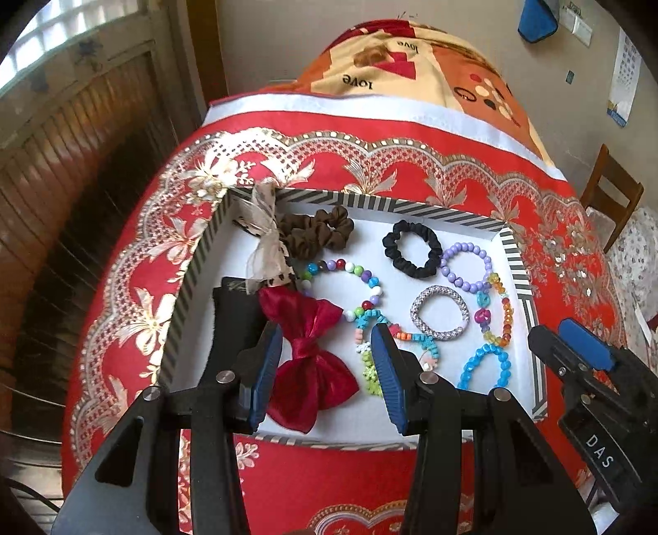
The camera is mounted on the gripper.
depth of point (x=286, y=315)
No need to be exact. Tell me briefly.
The estimated depth of point (x=286, y=315) from the camera is 18 cm.

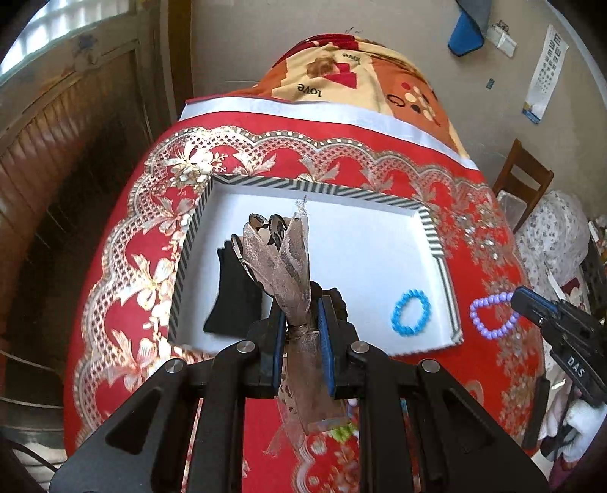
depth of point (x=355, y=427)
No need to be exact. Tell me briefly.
The estimated depth of point (x=355, y=427) from the camera is 18 cm.

